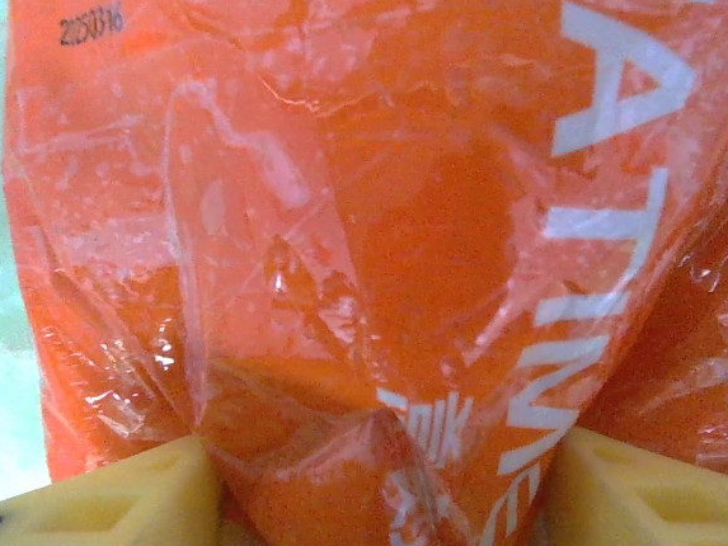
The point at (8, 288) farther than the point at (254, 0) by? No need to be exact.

I'd say 2 inches.

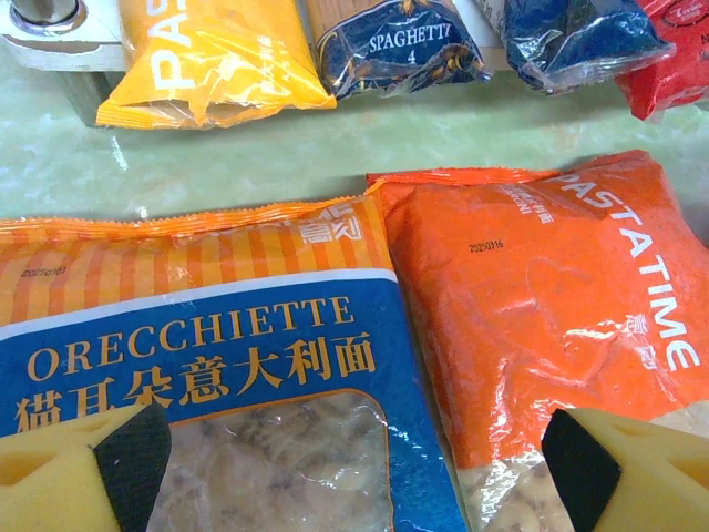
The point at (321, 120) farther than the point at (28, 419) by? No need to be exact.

I'd say 6 inches.

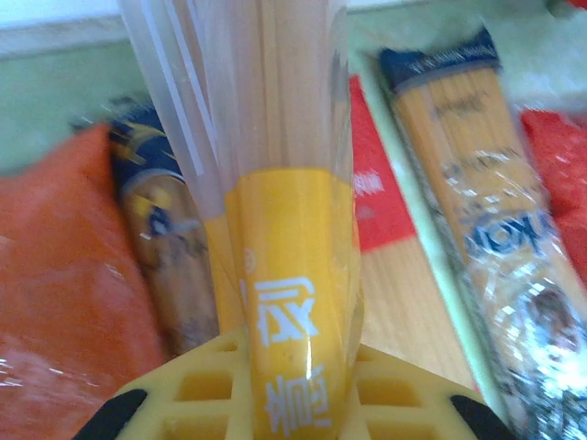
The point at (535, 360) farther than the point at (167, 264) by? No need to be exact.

I'd say 1 inch.

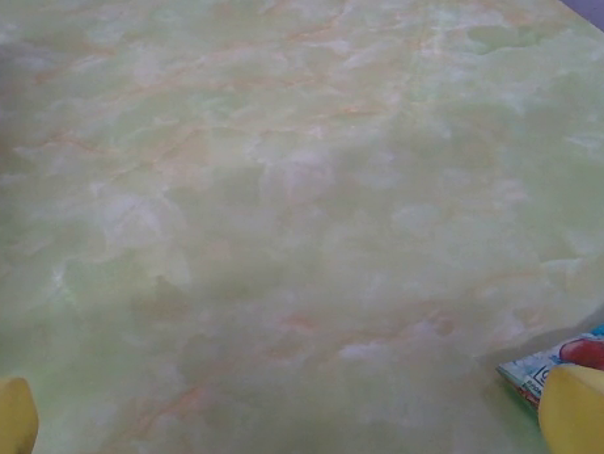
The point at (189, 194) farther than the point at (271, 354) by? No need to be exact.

I'd say 2 inches.

